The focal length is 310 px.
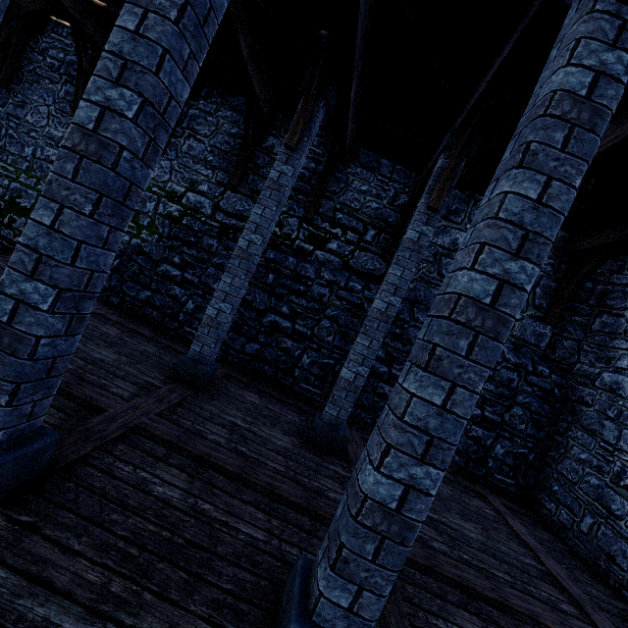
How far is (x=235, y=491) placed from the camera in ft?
10.2

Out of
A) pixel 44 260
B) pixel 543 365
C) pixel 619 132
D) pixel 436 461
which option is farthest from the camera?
pixel 543 365

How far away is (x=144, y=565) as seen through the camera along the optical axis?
6.70 feet

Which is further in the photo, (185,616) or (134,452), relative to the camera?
(134,452)

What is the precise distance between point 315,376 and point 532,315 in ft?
17.1

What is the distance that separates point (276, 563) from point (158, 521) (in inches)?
38.6

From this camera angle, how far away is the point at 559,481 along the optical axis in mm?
6340

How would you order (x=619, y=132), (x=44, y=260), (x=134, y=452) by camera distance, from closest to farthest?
1. (x=44, y=260)
2. (x=134, y=452)
3. (x=619, y=132)

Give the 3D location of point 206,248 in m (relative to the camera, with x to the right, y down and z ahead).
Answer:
(-2.62, -1.59, 7.66)

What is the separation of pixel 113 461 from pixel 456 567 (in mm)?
3716

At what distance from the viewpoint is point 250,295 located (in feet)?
23.7

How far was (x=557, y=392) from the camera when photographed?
691cm

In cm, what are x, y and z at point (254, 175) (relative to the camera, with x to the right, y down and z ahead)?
(-146, -341, 771)

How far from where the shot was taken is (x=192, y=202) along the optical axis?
7.79 metres

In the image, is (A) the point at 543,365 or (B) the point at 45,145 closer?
(A) the point at 543,365

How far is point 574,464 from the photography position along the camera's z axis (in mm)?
6195

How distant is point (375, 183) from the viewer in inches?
298

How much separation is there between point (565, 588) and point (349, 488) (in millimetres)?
4430

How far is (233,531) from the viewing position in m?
2.62

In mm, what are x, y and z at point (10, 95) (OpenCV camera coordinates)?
(-7783, -5595, 8047)

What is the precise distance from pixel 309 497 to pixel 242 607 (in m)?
1.52

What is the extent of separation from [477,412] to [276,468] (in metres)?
5.01

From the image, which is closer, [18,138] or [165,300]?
[165,300]
